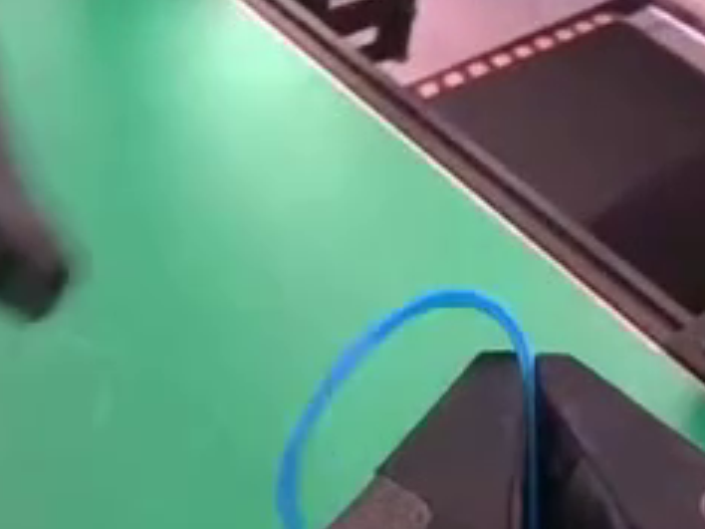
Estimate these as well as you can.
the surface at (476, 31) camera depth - 2.043 m
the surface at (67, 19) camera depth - 0.428 m
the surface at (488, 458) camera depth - 0.078 m
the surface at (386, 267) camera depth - 0.340 m
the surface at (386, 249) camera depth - 0.346 m
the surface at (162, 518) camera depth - 0.268 m
